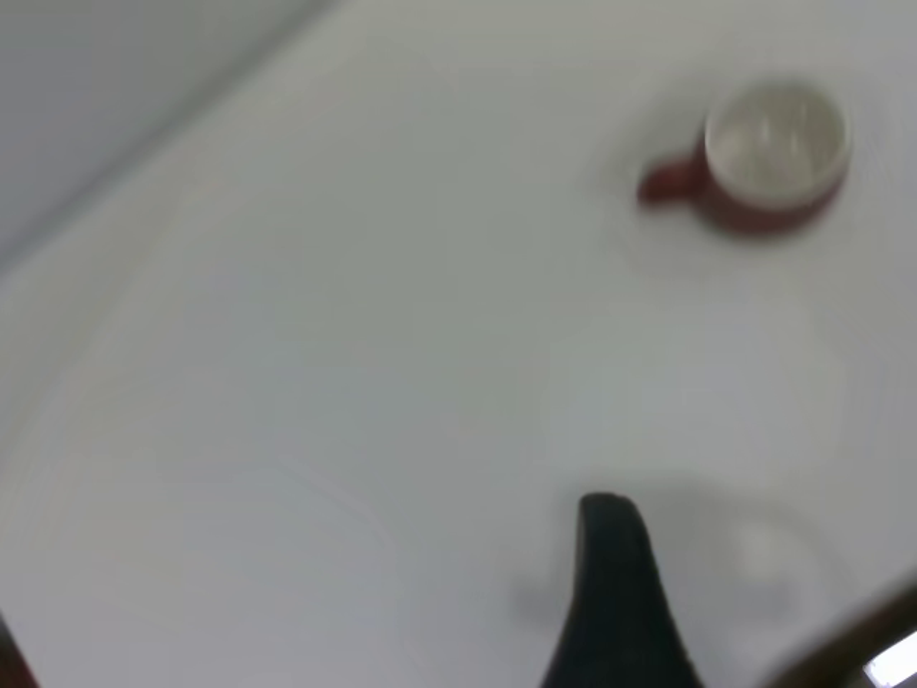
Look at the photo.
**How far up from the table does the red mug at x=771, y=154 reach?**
Its top is 90 millimeters up.

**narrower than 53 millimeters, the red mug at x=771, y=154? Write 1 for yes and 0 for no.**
0

